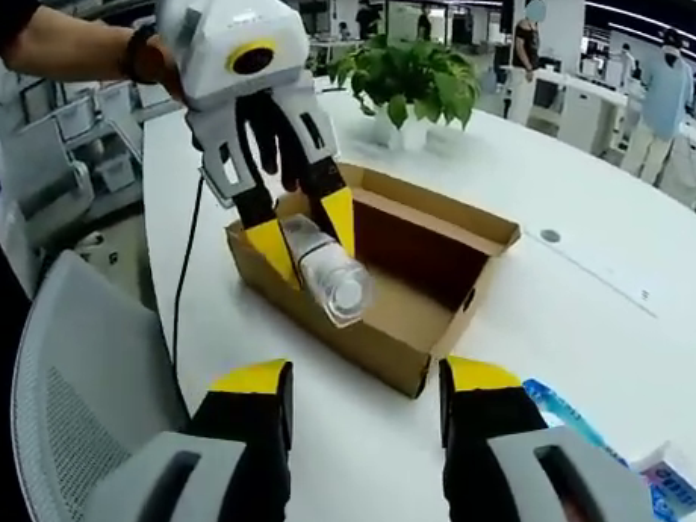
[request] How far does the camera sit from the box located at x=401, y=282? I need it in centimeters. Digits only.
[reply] 42.4
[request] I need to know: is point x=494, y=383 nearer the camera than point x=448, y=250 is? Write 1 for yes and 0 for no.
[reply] 1
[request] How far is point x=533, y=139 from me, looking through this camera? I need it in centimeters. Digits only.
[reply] 84.4
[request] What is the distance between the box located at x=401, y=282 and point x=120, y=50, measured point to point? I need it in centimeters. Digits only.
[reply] 41.9
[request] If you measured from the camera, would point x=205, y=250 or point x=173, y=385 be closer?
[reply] point x=173, y=385
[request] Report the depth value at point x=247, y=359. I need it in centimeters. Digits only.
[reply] 34.7
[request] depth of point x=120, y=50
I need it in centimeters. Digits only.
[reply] 17.3
